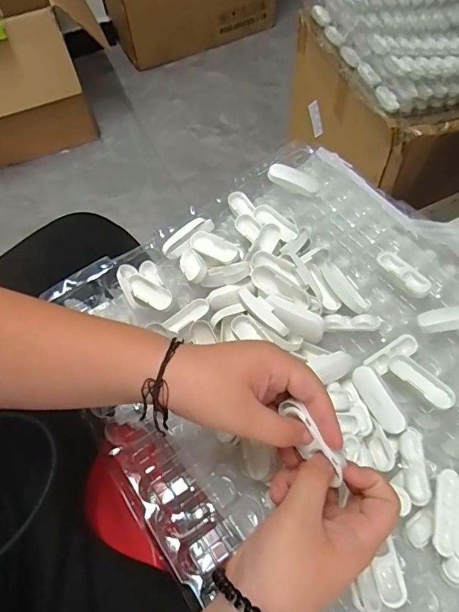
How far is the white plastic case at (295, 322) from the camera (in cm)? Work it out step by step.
Opposite edges: (266, 299), (323, 332)
Actual size: about 6.5 cm
Size in pixels = sqrt((323 - 266)^2 + (332 - 299)^2) = 66 px
Focal length: about 440 px
Distance from the camera = focal length * actual size / size in pixels = 440 * 6.5 / 66 = 43.3 cm
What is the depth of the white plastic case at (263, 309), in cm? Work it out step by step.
Opposite edges: (238, 290), (288, 334)
Actual size: about 6.5 cm
Size in pixels = sqrt((288 - 238)^2 + (334 - 290)^2) = 67 px
Distance from the camera = focal length * actual size / size in pixels = 440 * 6.5 / 67 = 42.7 cm
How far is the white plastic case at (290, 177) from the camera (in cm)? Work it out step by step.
Opposite edges: (268, 169), (318, 190)
Actual size: about 6.7 cm
Size in pixels = sqrt((318 - 268)^2 + (190 - 169)^2) = 54 px
Distance from the camera = focal length * actual size / size in pixels = 440 * 6.7 / 54 = 54.6 cm
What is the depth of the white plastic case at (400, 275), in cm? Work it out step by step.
Opposite edges: (378, 254), (427, 294)
Actual size: about 6.8 cm
Size in pixels = sqrt((427 - 378)^2 + (294 - 254)^2) = 63 px
Distance from the camera = focal length * actual size / size in pixels = 440 * 6.8 / 63 = 47.5 cm
